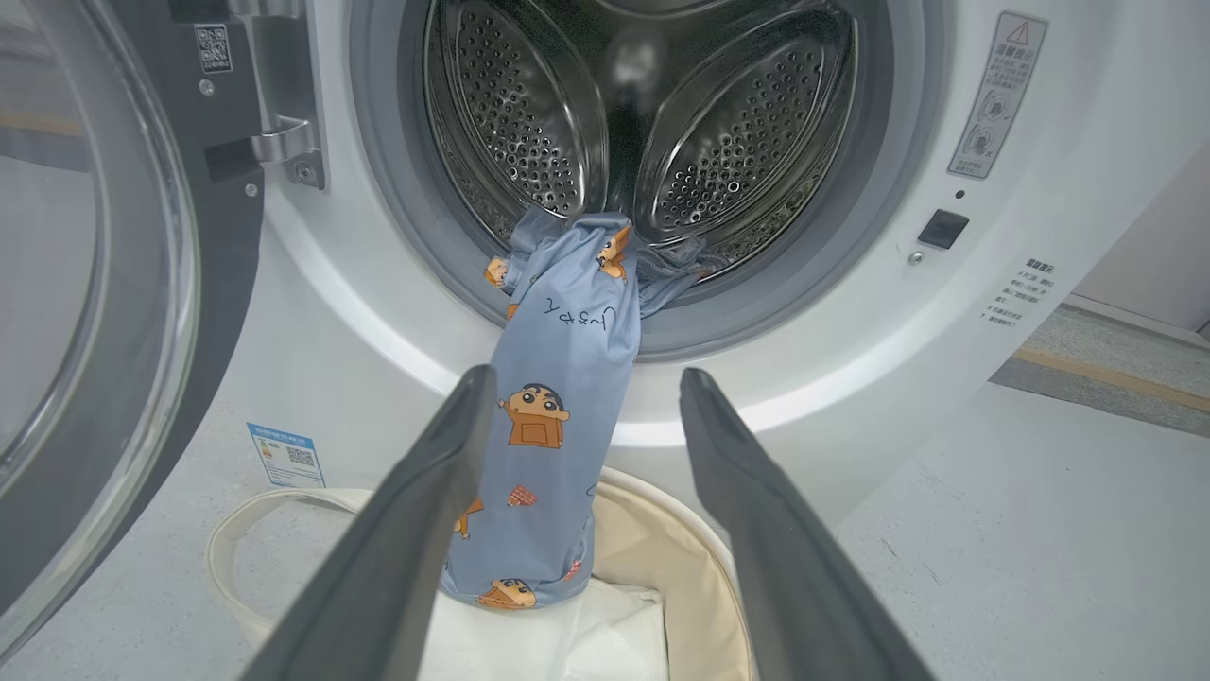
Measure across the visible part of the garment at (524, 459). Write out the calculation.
Actual span ≈ 34.4 cm
Endpoints: (473, 601), (614, 213)
Span in pixels = sqrt((614 - 473)^2 + (601 - 213)^2) = 413 px
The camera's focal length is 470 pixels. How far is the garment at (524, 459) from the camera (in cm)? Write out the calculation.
Depth = focal length * actual span / span in pixels = 470 * 34.4 / 413 = 39.1 cm
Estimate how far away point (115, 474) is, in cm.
15.7
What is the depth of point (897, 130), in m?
0.250
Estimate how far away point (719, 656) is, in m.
0.357
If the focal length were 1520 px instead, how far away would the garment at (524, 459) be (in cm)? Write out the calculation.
Depth = focal length * actual span / span in pixels = 1520 * 34.4 / 413 = 126.6 cm
